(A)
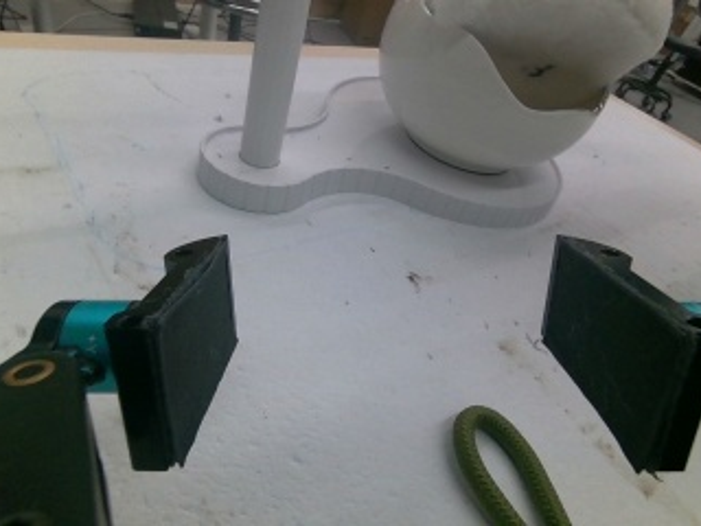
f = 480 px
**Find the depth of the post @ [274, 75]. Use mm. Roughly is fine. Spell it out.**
two hundred eight millimetres

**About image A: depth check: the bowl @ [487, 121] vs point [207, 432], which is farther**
the bowl @ [487, 121]

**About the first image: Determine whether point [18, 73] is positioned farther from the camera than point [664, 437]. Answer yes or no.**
yes

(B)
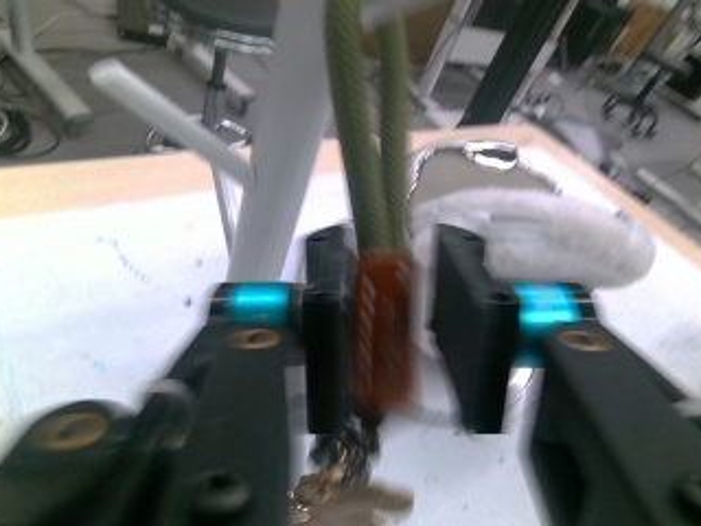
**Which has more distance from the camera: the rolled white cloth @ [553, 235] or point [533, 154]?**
point [533, 154]

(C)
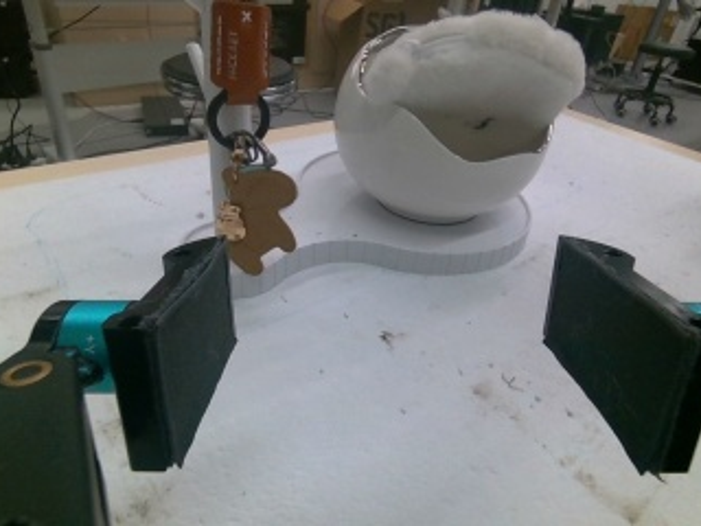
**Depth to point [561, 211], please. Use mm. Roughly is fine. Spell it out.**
three hundred eighty millimetres

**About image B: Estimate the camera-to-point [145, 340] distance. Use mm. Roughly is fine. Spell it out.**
two hundred forty-seven millimetres

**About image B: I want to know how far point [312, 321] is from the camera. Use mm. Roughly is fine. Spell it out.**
eighty-five millimetres

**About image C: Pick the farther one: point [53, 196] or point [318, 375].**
point [53, 196]

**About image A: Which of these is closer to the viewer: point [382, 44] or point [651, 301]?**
point [651, 301]

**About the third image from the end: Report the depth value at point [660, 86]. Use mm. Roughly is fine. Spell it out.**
three thousand four hundred forty-one millimetres

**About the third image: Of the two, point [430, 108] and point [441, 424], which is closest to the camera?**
point [441, 424]

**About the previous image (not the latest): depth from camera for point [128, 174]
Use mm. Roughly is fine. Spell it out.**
three hundred thirty-four millimetres

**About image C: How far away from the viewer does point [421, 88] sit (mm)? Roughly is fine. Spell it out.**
two hundred forty-five millimetres

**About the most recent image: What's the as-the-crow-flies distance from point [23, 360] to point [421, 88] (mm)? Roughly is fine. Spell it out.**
two hundred twenty-two millimetres

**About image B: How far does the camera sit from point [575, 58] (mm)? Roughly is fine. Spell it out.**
three thousand three hundred ninety-nine millimetres

